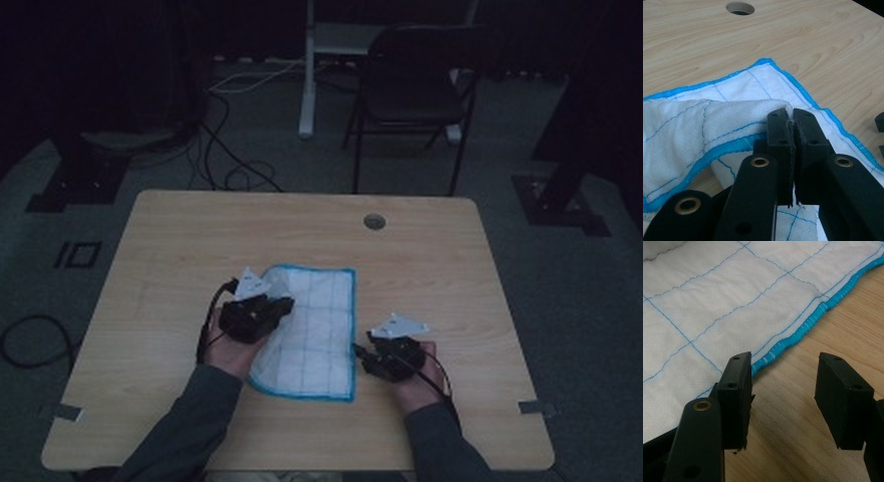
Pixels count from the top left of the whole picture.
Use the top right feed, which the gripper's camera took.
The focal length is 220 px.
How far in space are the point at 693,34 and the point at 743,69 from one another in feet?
0.35

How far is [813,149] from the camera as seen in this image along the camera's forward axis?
0.08 metres

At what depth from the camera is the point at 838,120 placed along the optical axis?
23.8cm

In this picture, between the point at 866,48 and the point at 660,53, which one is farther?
the point at 866,48

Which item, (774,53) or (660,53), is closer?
(660,53)

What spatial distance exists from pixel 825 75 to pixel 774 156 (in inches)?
9.42

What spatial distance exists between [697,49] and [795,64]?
0.13 m

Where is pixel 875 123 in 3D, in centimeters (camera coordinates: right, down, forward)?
(12.1, 0.3, 23.2)

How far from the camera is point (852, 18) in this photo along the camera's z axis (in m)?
0.41

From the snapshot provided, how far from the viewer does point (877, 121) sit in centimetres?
23.1

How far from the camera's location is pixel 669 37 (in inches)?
11.95

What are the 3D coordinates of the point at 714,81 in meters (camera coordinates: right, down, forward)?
(-0.057, -0.045, 0.255)

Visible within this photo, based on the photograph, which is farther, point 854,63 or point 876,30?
point 876,30

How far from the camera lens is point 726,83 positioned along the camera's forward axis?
0.25 m

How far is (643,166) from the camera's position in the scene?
0.505 feet

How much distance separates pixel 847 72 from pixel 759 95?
0.462 feet

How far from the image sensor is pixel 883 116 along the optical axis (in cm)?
23.1
